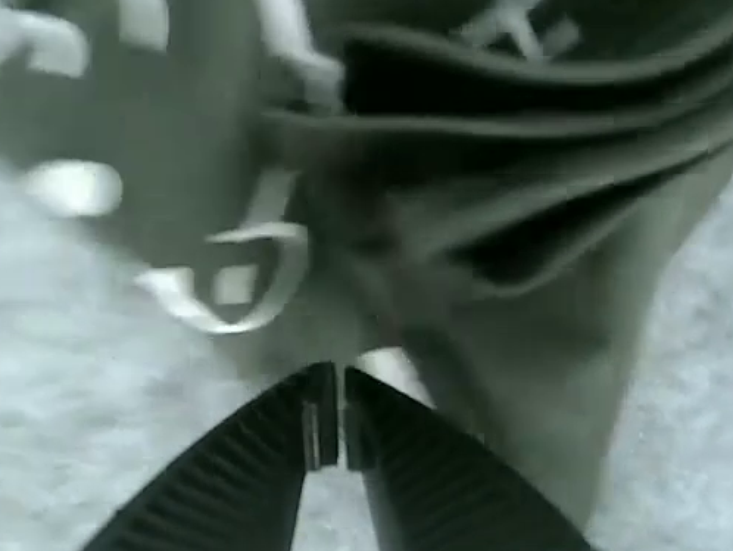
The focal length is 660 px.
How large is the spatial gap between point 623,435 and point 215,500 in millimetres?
121

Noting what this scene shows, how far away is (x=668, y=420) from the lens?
0.174 meters

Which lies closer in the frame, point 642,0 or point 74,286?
point 642,0

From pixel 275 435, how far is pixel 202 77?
6.1 cm

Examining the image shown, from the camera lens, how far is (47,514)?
0.607ft

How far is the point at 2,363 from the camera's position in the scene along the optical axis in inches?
6.50

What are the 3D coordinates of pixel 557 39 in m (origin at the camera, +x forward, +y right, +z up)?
(0.124, 0.036, 0.044)

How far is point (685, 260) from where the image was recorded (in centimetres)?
15.5

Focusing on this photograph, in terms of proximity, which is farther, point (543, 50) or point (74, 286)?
point (74, 286)

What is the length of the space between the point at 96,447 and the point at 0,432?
0.079ft

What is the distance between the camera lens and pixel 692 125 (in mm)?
115

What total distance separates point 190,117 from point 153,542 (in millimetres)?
67

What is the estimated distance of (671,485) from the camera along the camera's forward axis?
0.184 m

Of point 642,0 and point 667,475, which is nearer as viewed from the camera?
point 642,0

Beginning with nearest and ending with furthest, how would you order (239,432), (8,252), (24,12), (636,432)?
(239,432) < (24,12) < (8,252) < (636,432)

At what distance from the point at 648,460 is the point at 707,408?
0.021 meters

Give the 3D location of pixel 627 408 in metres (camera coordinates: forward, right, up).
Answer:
(0.172, 0.068, -0.035)

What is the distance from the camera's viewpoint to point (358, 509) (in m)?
0.186

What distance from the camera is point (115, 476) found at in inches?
7.07

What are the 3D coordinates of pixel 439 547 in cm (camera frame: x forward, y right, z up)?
(8.6, 0.9, -3.5)

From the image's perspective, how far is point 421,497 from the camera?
3.77 inches

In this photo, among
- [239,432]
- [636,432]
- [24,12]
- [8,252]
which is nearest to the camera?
[239,432]
